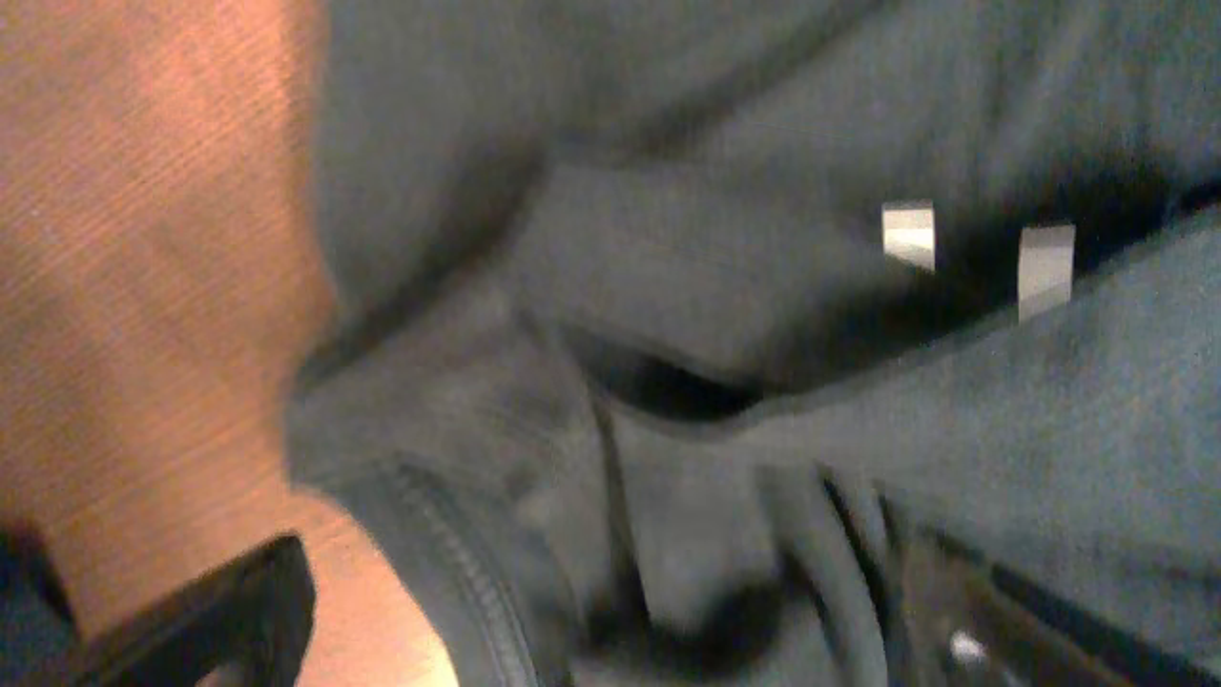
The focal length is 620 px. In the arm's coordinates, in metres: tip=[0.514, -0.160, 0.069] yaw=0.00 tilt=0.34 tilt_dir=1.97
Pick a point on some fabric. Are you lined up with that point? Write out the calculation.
Fabric: pixel (641, 353)
Going straight down, the gripper lands at: (646, 432)
Offset right in the image ~ -0.002 m
Offset up in the image ~ 0.021 m
Image right, in the arm's axes = (cos(yaw), sin(yaw)) = (cos(0.00), sin(0.00)) = (1.000, 0.000)
Image up, in the arm's axes = (-sin(yaw), cos(yaw)) = (0.000, 1.000)
Move = offset right * image right + offset up * image up = -0.002 * (1.000, 0.000) + 0.021 * (0.000, 1.000) = (-0.002, 0.021) m
New position = tip + move = (0.514, -0.160) + (-0.002, 0.021) = (0.512, -0.139) m
Distance to move = sqrt((-0.002)**2 + 0.021**2) = 0.021 m
Lined up (within 0.02 m)? 0.021 >= 0.02, so no
